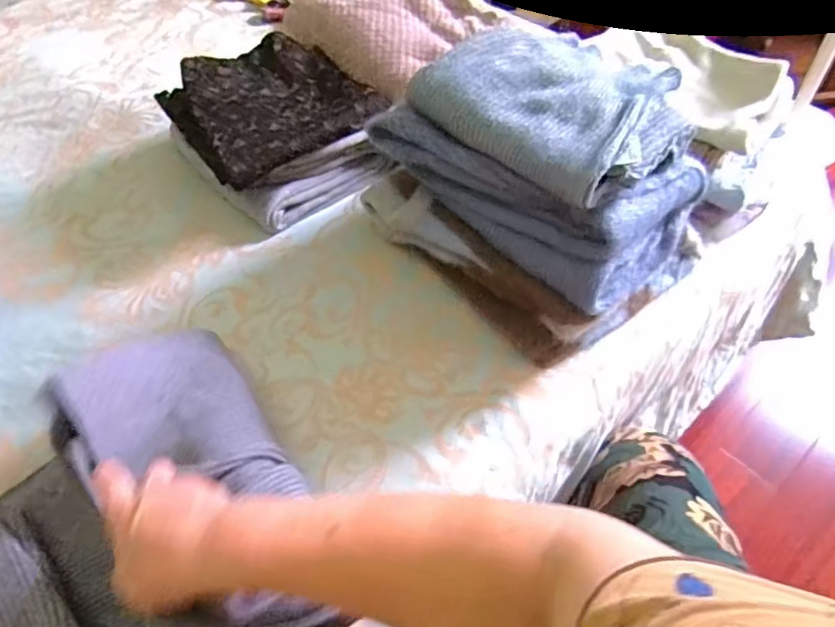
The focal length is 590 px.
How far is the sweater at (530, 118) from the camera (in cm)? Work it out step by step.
Edges: (418, 70), (684, 151)
Real span: about 28.2 cm
Span in pixels = sqrt((684 - 418)^2 + (151 - 70)^2) = 278 px
Depth = focal length * real span / span in pixels = 590 * 28.2 / 278 = 59.8 cm
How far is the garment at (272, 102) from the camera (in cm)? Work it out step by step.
Edges: (214, 174), (378, 91)
Real span: about 24.7 cm
Span in pixels = sqrt((378 - 214)^2 + (174 - 91)^2) = 184 px
Depth = focal length * real span / span in pixels = 590 * 24.7 / 184 = 79.2 cm
